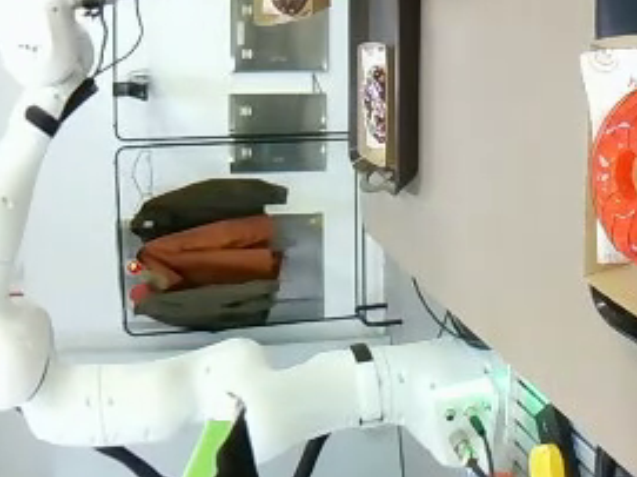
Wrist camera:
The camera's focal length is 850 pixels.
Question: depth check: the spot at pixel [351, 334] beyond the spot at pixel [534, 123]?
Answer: yep

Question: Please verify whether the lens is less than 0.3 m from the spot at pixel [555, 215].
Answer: nope

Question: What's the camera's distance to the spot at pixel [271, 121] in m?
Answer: 4.40 m

